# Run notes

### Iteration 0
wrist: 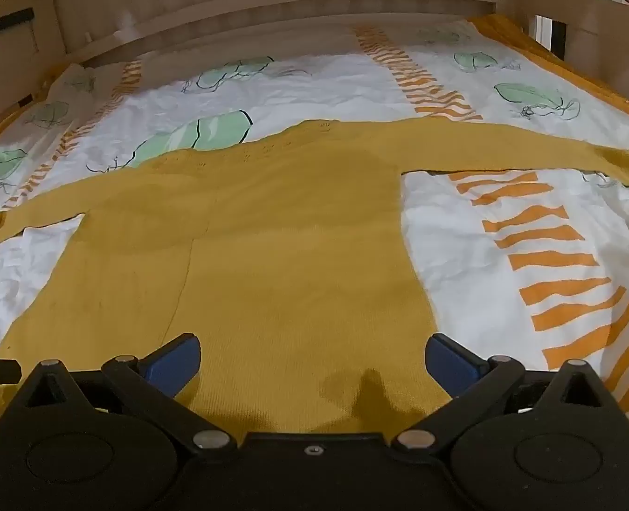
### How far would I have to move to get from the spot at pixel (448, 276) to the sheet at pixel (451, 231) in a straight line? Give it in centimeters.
5.8

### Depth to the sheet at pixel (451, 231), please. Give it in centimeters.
28.3

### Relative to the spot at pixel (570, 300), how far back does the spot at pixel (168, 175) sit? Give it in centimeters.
23.4

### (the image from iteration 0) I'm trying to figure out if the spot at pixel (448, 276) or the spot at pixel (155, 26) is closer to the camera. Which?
spot at pixel (448, 276)


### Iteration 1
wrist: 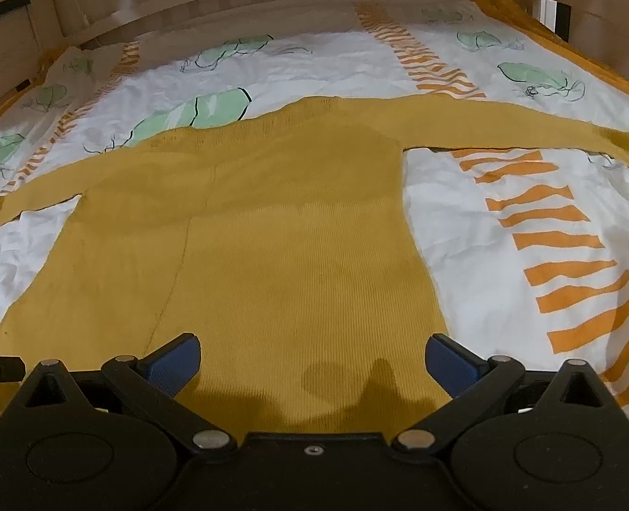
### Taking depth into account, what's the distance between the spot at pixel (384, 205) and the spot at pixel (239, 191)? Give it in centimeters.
13.9

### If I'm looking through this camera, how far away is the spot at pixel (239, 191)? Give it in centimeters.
32.6

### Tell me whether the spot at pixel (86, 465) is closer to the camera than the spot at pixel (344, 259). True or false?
True.


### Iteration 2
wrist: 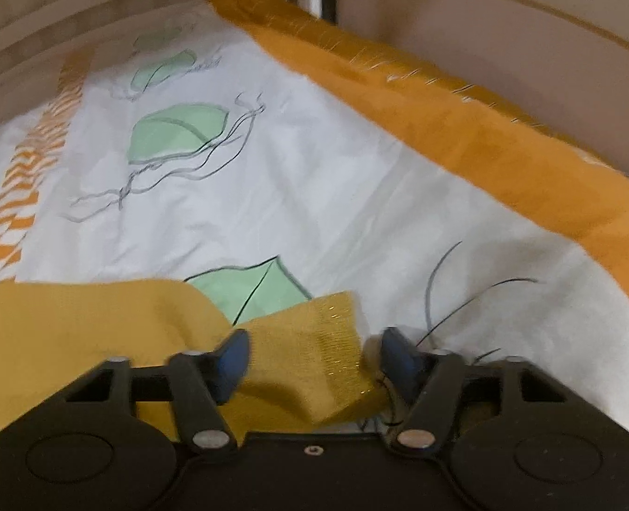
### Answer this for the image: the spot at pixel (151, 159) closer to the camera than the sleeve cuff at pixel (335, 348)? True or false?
False.

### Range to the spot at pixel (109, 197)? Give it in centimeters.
26.5


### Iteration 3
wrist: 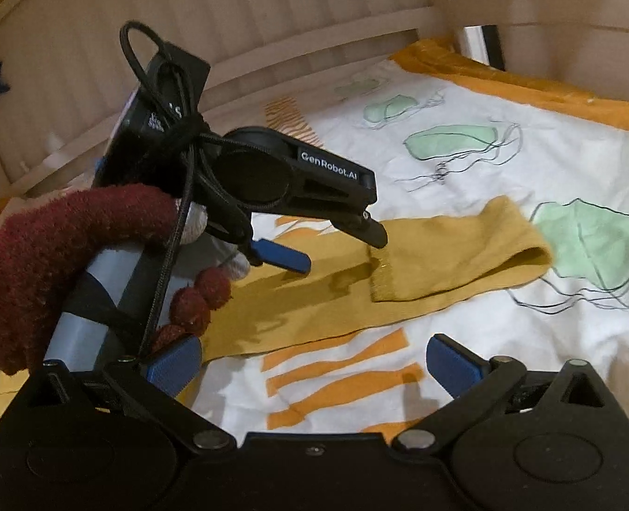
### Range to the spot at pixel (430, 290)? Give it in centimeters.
21.8

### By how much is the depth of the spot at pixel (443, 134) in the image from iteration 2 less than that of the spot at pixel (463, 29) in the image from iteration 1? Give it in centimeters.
51.5


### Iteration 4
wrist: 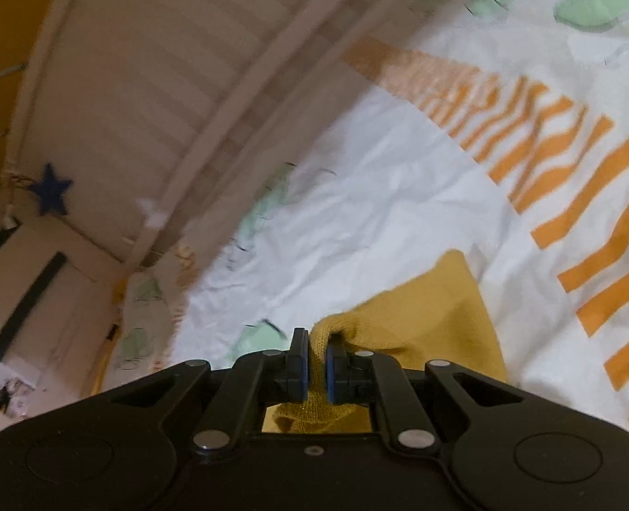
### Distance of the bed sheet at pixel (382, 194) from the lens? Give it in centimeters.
35.9

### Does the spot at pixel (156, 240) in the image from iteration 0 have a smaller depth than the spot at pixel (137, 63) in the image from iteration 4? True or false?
True.

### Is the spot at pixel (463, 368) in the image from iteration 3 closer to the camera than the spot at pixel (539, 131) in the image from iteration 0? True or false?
True.

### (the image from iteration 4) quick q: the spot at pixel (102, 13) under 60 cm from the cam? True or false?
False.

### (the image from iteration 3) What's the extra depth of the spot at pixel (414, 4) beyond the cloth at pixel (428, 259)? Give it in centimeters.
66.8

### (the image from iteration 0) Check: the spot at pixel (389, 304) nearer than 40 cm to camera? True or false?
True.

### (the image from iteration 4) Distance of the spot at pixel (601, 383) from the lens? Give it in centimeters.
10.5

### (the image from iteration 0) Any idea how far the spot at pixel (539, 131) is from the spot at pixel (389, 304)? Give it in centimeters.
40.4

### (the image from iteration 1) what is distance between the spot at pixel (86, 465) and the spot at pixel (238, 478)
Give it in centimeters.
2.7

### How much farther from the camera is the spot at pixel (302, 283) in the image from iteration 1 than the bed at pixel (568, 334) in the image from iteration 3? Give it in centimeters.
9.1

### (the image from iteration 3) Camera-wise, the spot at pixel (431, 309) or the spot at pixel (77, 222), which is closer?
spot at pixel (77, 222)

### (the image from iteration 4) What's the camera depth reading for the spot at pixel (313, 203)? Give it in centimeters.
52.2

